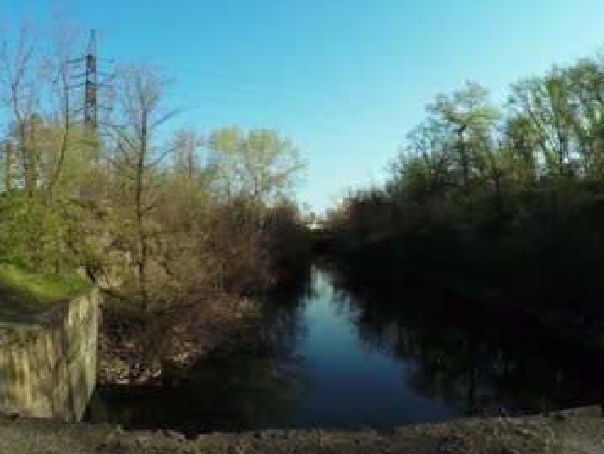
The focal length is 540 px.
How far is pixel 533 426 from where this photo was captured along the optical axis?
3.65 m

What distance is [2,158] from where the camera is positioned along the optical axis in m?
17.2

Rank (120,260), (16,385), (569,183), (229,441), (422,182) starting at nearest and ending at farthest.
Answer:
1. (229,441)
2. (16,385)
3. (120,260)
4. (569,183)
5. (422,182)

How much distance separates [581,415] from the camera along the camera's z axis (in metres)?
3.80

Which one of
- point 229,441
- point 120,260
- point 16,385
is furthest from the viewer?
point 120,260

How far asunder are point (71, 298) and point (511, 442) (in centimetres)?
1167

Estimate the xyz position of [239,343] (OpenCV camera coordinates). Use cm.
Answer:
(-226, 416, 1928)

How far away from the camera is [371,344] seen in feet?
66.5

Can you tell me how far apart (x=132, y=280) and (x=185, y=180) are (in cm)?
683

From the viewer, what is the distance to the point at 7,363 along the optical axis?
8662 millimetres

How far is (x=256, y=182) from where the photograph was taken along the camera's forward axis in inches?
1828

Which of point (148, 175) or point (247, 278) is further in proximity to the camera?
point (247, 278)

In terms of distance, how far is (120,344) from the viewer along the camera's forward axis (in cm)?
1640

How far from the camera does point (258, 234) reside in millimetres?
30644

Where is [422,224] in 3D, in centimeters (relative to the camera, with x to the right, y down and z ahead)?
(931, -18, 4260)

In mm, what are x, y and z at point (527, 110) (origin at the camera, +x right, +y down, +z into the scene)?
(13498, -6953, 33283)

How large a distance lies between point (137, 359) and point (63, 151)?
6820 mm

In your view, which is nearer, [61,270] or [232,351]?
[61,270]

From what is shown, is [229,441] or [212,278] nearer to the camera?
[229,441]

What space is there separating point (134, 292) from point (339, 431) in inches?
583

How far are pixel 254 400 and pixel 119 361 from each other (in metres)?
4.61

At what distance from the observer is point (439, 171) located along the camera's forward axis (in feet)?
131

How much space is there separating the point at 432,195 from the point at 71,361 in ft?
111
